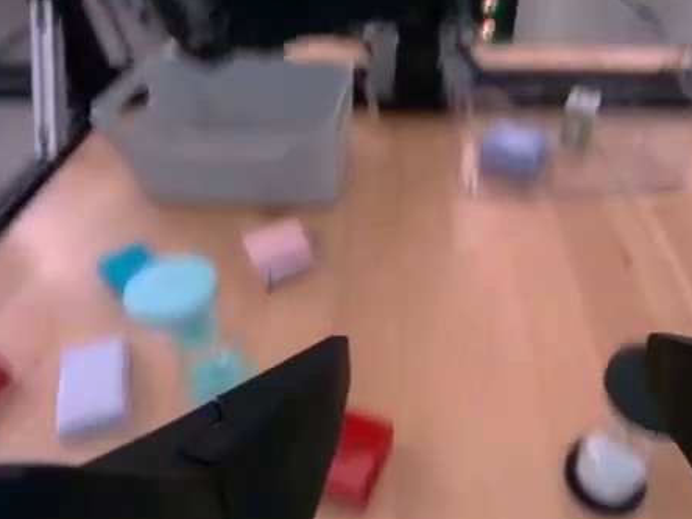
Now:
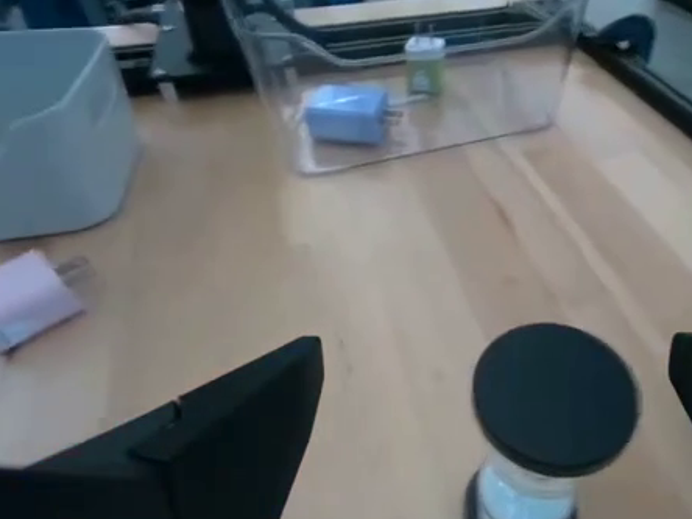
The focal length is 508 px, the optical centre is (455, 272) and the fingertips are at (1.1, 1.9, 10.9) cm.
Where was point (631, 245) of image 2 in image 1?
out of view
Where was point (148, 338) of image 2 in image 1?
[356, 296]
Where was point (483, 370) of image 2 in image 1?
[612, 367]
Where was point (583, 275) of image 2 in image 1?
[681, 313]
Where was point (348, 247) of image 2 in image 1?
[501, 258]
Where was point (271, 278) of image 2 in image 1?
[443, 270]
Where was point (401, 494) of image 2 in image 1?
[522, 443]
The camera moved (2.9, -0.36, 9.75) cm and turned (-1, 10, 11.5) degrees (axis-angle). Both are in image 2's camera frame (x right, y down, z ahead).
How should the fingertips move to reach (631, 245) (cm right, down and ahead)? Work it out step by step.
In image 1: out of view, so can't triangulate
Depth ≈ 33.2 cm
Right of the camera = (x - centre x) * depth / focal length = (631 - 455) * 33.2 / 508 = 11.5 cm
Down from the camera = (y - centre y) * depth / focal length = (245 - 272) * 33.2 / 508 = -1.8 cm
From the fingertips = (right, down, depth) - fingertips = (11.5, -1.8, 33.2) - (1.1, 1.9, 10.9) = (10.4, -3.7, 22.3) cm
Would closing now pinch that exact spot? no
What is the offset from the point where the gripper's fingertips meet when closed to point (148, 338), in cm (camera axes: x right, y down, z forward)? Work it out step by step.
In image 1: (356, 296)
Lens distortion: small
Corrected for the turn = (356, 296) rotated by (1, -10, -11.5) degrees = (267, 318)
Parallax in x = 267 - 148 = 119 px
Pixels from centre = 267 - 455 = -188 px
Depth = (focal length * move right - pixels from centre * move ahead) / parallax = (508 * 2.9 - (-188) * 9.75) / 119 = (1473.2 - (-1833)) / 119 = 3306.2 / 119 = 27.8 cm
Right of the camera ≈ -17.0 cm
Down from the camera ≈ 3.7 cm
From the fingertips = (right, down, depth) - fingertips = (-17.0, 3.7, 27.8) - (1.1, 1.9, 10.9) = (-18.1, 1.8, 16.9) cm
Would closing now pinch that exact spot? no
